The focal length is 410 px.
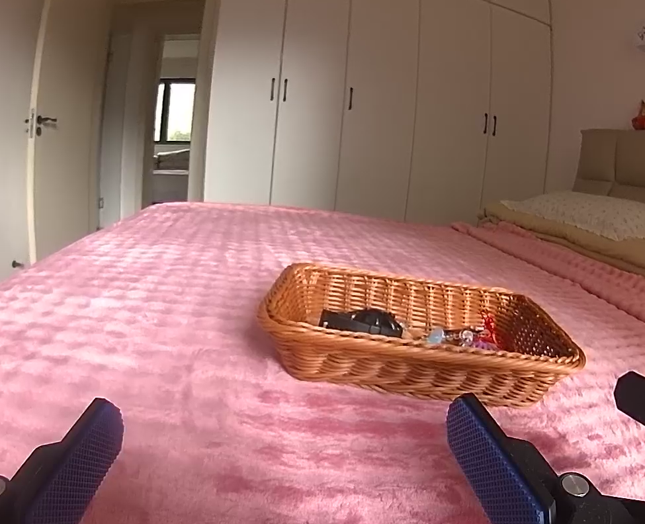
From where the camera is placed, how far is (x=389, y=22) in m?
2.026

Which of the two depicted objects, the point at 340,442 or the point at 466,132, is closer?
the point at 340,442

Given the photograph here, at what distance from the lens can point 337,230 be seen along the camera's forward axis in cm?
112.3

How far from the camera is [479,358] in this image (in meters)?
0.291

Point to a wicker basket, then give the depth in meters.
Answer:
[425,372], 0.315 meters

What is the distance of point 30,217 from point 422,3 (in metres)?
2.551

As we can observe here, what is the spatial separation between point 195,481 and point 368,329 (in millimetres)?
180

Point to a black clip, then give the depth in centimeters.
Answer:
(362, 321), 35.8 centimeters

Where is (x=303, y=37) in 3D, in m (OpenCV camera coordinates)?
(-0.080, -1.231, 1.990)

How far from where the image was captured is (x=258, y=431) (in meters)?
0.260

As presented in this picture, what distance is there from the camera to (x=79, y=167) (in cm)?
238.3

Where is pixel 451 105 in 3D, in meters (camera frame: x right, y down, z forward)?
(0.766, -0.918, 2.188)

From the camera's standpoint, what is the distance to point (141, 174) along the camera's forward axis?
12.076ft

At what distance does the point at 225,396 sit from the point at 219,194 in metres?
1.958

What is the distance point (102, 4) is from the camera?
7.230 feet

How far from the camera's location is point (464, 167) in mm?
2285

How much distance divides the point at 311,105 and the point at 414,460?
2088 mm

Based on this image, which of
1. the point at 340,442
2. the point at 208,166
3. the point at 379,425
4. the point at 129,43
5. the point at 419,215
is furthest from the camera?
the point at 129,43

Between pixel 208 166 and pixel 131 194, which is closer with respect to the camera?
pixel 208 166
